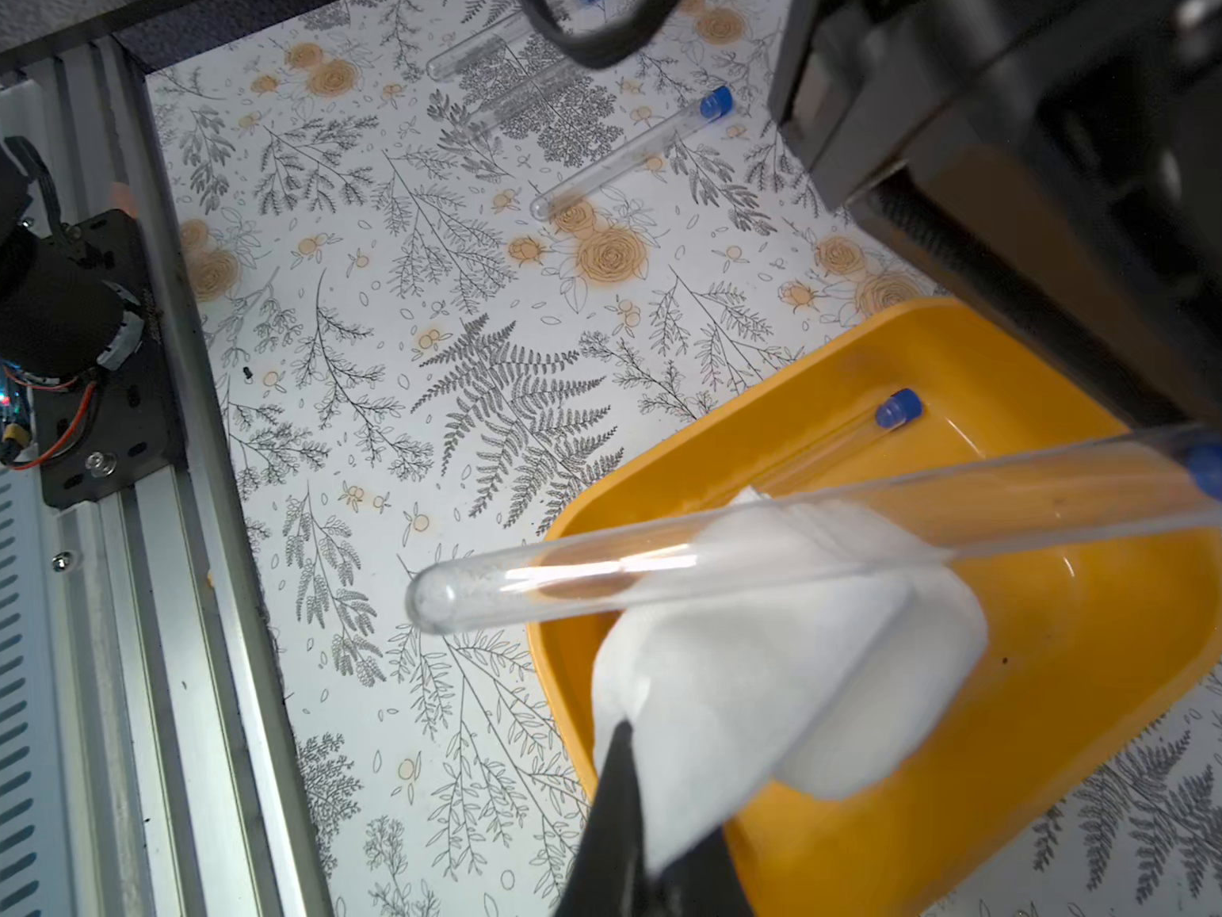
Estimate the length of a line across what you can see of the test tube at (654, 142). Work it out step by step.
Real size: about 16.2 cm
Opposite edges: (531, 215), (732, 96)
Size in pixels = sqrt((732 - 531)^2 + (215 - 96)^2) = 234 px
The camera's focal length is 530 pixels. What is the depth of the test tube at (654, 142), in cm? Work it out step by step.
Depth = focal length * real size / size in pixels = 530 * 16.2 / 234 = 36.7 cm
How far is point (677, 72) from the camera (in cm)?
39.7
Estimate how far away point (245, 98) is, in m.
0.413
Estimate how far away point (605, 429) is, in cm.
29.6
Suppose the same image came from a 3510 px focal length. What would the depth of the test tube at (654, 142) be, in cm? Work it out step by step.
Depth = focal length * real size / size in pixels = 3510 * 16.2 / 234 = 243.0 cm
